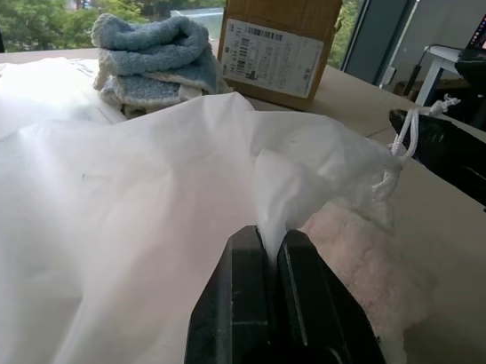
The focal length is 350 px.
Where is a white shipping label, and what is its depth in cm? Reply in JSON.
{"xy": [262, 57], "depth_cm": 44.6}
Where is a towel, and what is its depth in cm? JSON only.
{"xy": [155, 64], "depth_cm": 34.3}
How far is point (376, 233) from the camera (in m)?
0.138
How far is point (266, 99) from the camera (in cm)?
47.5
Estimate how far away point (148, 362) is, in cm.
8.9
